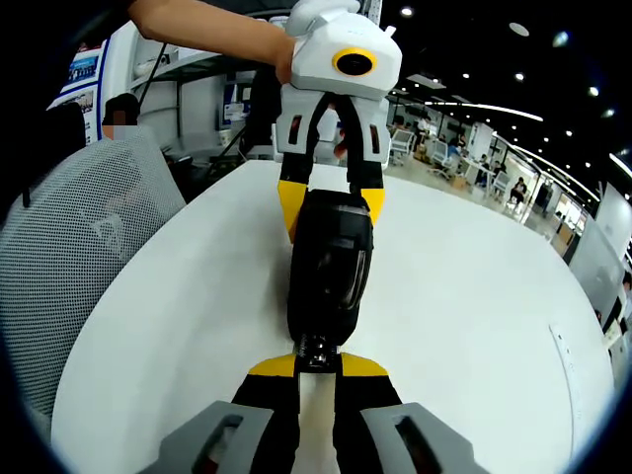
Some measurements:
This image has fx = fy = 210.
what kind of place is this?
a large open office or lab

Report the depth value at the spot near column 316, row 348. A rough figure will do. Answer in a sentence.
The camera sees the spot near column 316, row 348 at a depth of 0.12 m.

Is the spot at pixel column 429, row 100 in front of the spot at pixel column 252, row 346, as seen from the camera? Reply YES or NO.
NO

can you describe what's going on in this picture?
two grippers with yellow-tipped fingers are holding a shiny black object between them above a white table, and an arm reaches in to the upper gripper. there's a grey mesh chair on the left. behind it all is a big room with a dark ceiling, lights, office chairs and a few people sitting around.

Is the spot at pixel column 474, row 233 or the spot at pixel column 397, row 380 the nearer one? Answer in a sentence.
The nearer to the camera, of the spot at pixel column 474, row 233 and the spot at pixel column 397, row 380, is the spot at pixel column 397, row 380.

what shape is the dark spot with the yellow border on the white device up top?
oval, nearly round

